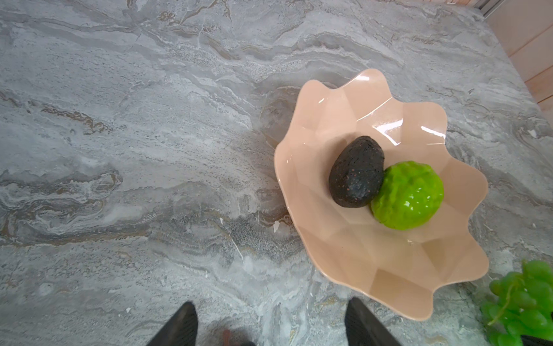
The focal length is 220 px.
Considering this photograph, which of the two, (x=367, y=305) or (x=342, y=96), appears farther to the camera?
(x=342, y=96)

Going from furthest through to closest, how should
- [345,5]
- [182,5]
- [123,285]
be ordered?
1. [345,5]
2. [182,5]
3. [123,285]

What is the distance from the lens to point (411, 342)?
0.802 ft

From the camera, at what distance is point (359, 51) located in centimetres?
39.5

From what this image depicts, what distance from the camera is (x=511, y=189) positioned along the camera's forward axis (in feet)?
1.229

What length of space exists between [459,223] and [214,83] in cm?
33.9

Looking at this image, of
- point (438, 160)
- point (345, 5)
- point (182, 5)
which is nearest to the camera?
point (438, 160)

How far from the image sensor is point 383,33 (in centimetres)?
43.1

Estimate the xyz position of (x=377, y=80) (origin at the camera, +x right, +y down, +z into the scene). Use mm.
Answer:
(125, -107, 284)

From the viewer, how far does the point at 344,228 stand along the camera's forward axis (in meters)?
0.260

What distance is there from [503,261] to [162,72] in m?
0.530

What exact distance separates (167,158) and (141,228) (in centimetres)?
7.5

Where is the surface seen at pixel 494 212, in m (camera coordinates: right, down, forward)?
(0.337, 0.059, 0.346)

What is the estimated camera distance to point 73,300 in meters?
0.183

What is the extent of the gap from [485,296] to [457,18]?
1.766ft

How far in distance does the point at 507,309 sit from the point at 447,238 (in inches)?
4.27

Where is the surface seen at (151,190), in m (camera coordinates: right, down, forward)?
(-0.134, 0.018, 0.232)

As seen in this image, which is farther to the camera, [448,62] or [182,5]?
[448,62]

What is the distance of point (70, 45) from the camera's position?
0.875 ft

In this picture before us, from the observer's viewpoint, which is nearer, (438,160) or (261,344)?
(261,344)

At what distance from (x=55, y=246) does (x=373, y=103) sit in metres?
0.375

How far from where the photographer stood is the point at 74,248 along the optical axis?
0.646 feet

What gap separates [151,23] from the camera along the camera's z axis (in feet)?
1.005
